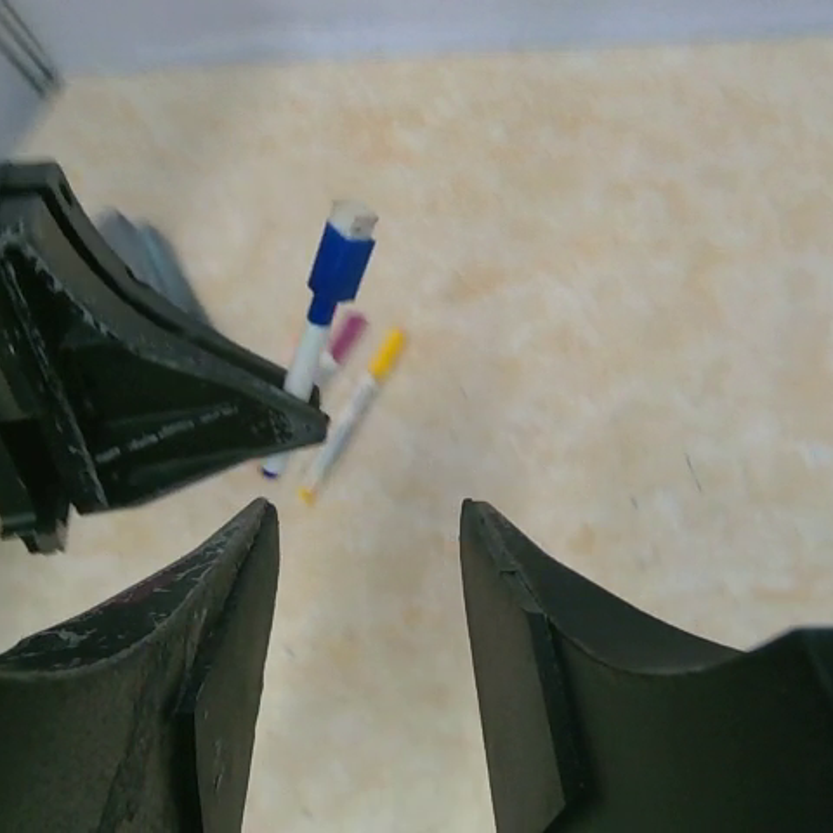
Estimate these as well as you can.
Q1. Would the yellow-capped pen near (356,408) be close enough for the gripper if its fingertips can move just 7 in?
A1. No.

Q2. Which horizontal way, in image terms, does the magenta-capped pen near (346,335) need to be moved to align with the gripper?
A2. Right.

